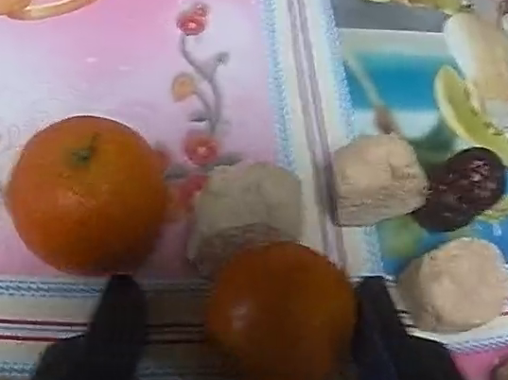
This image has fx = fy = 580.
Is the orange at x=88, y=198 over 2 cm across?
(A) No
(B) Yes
(B) Yes
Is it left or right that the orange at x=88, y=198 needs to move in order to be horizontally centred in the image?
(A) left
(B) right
(B) right
